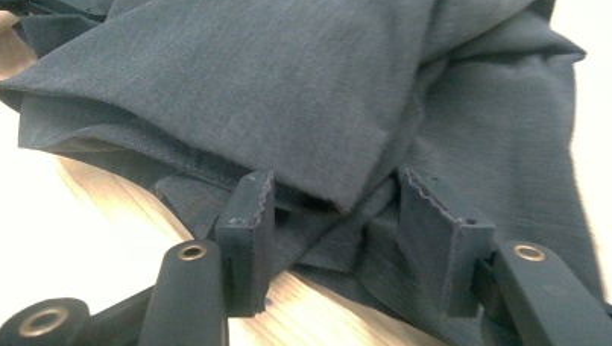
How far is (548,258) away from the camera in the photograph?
0.214 ft

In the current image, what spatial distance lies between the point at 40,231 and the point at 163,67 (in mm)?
125

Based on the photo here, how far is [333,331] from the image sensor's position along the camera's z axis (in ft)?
0.46

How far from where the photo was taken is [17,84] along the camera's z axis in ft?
0.54

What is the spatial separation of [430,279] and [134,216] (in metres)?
0.16

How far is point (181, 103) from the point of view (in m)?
0.13

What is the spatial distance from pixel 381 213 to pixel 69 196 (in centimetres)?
18.1

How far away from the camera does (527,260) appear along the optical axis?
0.212ft

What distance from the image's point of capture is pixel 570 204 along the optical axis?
12.3cm

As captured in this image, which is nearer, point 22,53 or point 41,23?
point 41,23

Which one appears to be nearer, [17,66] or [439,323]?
[439,323]

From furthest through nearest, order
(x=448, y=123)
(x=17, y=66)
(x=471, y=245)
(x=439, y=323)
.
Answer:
(x=17, y=66) > (x=448, y=123) > (x=439, y=323) > (x=471, y=245)

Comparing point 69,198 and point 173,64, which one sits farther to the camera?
point 69,198

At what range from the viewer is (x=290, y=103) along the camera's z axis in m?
0.13

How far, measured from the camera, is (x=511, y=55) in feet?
0.59

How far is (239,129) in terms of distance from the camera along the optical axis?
0.415 feet

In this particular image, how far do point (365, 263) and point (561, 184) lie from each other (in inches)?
3.31

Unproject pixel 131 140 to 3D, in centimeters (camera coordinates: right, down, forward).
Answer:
(-8.0, -1.5, 15.2)

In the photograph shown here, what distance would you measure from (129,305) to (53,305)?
1.2 centimetres

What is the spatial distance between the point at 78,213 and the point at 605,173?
0.903ft

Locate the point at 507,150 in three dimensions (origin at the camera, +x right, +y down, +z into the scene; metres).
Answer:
(0.097, -0.011, 0.156)

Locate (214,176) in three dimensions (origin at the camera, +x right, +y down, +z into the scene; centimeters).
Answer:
(-4.1, 0.2, 14.9)

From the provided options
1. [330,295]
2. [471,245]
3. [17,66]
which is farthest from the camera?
[17,66]
